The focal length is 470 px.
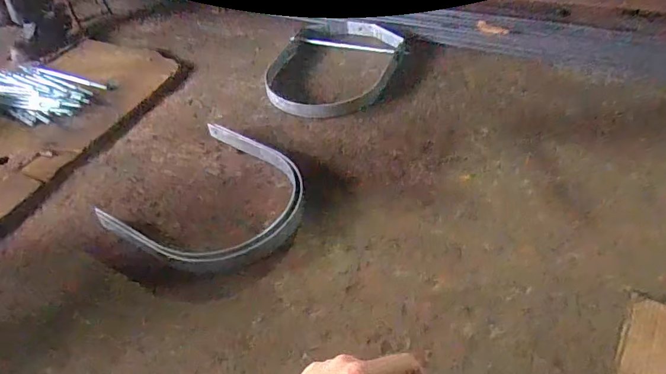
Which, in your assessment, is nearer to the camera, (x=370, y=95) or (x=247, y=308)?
(x=247, y=308)

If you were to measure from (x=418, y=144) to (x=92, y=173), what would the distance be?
88.8 centimetres

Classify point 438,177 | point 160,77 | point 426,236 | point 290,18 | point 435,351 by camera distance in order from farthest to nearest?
point 290,18
point 160,77
point 438,177
point 426,236
point 435,351

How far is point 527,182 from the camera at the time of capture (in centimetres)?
115.7

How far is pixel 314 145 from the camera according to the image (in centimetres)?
127.7

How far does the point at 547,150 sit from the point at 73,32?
175.7 centimetres

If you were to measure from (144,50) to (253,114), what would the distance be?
2.044 feet

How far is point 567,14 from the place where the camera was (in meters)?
1.748

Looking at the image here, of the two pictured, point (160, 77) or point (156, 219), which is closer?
point (156, 219)

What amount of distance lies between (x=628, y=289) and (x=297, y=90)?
101.9 centimetres

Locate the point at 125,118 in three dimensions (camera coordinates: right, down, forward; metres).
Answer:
(-0.634, -0.211, 1.446)

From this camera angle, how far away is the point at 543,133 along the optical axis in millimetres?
1260

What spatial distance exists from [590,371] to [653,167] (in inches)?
23.77

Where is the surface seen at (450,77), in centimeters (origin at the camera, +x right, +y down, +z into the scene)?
(36.7, -34.3, 148.6)

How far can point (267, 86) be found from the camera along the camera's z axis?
1504mm

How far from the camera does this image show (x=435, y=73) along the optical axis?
1493 millimetres

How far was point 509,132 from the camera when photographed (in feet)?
4.169

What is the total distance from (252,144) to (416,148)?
0.434 m

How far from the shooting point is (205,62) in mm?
1641

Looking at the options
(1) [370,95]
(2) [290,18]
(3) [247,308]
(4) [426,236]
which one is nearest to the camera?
(3) [247,308]

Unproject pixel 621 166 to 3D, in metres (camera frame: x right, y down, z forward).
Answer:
(0.707, -0.050, 1.162)

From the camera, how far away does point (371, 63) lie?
1.532m

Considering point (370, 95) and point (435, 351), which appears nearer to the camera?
point (435, 351)
